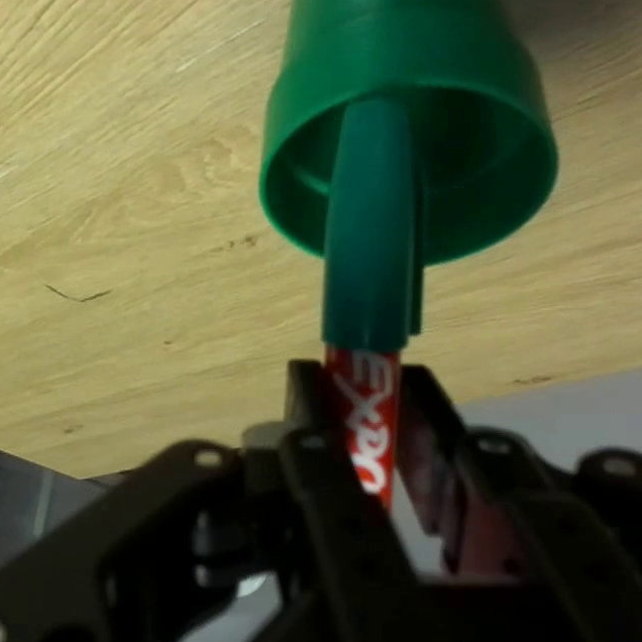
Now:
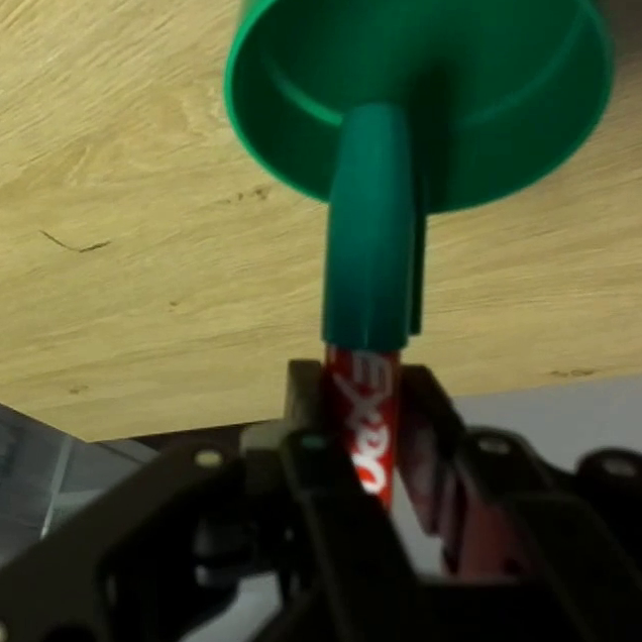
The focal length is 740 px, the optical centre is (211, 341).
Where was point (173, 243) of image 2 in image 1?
[169, 289]
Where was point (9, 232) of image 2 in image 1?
[15, 288]
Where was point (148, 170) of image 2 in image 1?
[149, 226]
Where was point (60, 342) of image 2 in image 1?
[57, 385]
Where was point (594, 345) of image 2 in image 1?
[550, 354]
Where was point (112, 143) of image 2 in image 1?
[116, 205]
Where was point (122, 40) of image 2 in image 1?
[129, 119]
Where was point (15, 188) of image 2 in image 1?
[24, 248]
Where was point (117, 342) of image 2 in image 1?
[113, 382]
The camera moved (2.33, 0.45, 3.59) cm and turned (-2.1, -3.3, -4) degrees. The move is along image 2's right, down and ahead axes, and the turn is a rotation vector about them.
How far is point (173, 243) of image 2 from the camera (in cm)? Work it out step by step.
Same point in image 1: (169, 289)
Lens distortion: small
Corrected for the turn = (169, 289) rotated by (2.1, 3.3, 4) degrees = (216, 260)
Parallax in x = 216 - 173 = 43 px
Pixels from centre = 216 - 211 = 5 px
Depth = (focal length * move right - pixels from centre * move ahead) / parallax = (740 * 2.33 - 5 * 3.59) / 43 = (1724.2 - 17.95) / 43 = 1706.25 / 43 = 39.7 cm
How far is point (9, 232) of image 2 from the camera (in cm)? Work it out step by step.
Same point in image 1: (15, 288)
Lens distortion: small
Corrected for the turn = (15, 288) rotated by (2.1, 3.3, 4) degrees = (64, 250)
Parallax in x = 64 - 9 = 55 px
Pixels from centre = 64 - 211 = -147 px
Depth = (focal length * move right - pixels from centre * move ahead) / parallax = (740 * 2.33 - (-147) * 3.59) / 55 = (1724.2 - (-527.73)) / 55 = 2251.93 / 55 = 40.9 cm
